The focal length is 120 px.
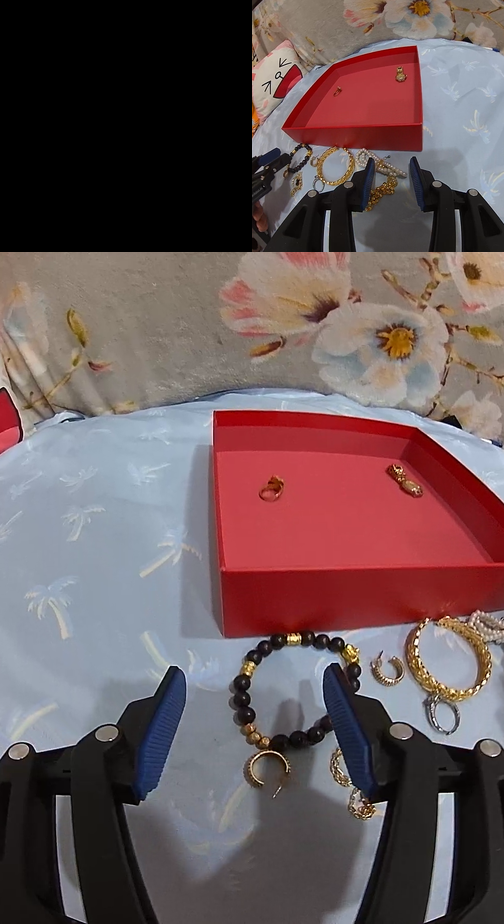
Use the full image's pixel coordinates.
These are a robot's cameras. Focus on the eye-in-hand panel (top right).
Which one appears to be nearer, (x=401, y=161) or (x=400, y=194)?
(x=400, y=194)

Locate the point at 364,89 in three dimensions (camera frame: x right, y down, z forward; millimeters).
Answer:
(-29, -76, 252)

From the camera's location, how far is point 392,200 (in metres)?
0.109

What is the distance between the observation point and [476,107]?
0.144m

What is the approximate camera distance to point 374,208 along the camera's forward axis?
108 mm

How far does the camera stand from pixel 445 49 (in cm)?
24.7

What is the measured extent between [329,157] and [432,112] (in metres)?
0.165

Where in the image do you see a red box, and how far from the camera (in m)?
[361,136], 0.133 m

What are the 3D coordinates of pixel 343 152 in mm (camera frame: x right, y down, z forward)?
(-50, 37, 168)

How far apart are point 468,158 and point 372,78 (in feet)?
0.814

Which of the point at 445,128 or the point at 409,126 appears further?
the point at 445,128

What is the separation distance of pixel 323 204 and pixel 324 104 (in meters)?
0.250

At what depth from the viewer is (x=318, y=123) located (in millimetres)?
232

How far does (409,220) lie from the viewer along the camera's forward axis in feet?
0.297

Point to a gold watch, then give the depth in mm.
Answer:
(401,75), 236 mm

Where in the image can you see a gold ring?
(336, 91)

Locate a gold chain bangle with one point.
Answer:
[351,162]

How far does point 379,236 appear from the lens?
3.38 inches

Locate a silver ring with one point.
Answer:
[318,183]

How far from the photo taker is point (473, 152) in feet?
0.358

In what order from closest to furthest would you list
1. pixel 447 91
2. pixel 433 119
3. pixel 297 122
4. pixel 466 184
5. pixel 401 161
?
pixel 466 184, pixel 401 161, pixel 433 119, pixel 447 91, pixel 297 122

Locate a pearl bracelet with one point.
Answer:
(395,171)
